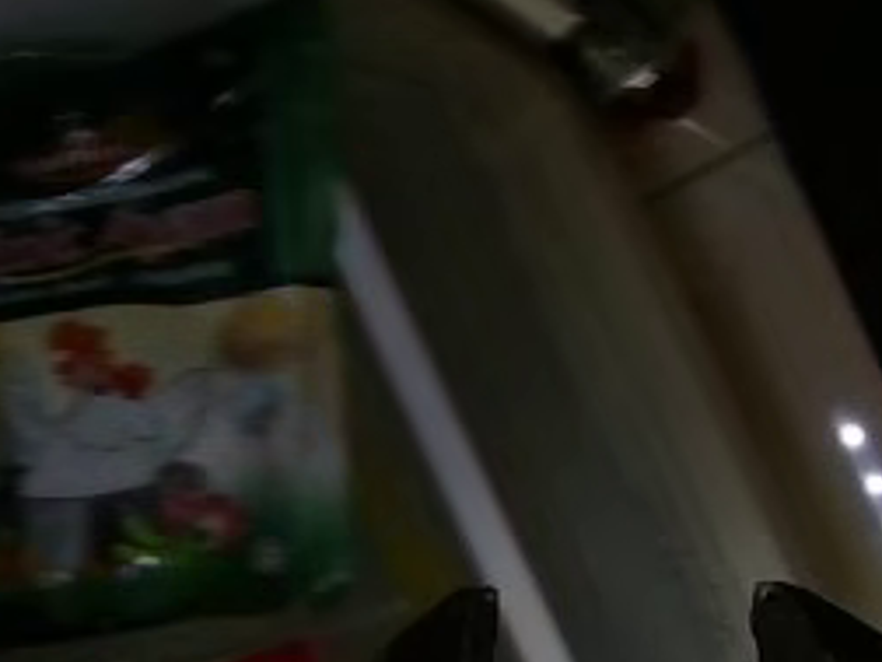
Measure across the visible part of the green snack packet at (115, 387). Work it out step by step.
Physical span ≈ 15.1 cm
Edges: (45, 54), (166, 622)
Span in the image = √((166 - 45)² + (622 - 54)²) = 581 px
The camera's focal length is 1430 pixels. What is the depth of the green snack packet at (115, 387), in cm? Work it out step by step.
Distance from the camera = focal length × physical span / span in the image = 1430 × 15.1 / 581 = 37.2 cm
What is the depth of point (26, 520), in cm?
37.5
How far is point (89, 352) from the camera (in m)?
0.368
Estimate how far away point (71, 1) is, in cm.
34.5
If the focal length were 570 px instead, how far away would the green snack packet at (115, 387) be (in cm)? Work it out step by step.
Distance from the camera = focal length × physical span / span in the image = 570 × 15.1 / 581 = 14.8 cm
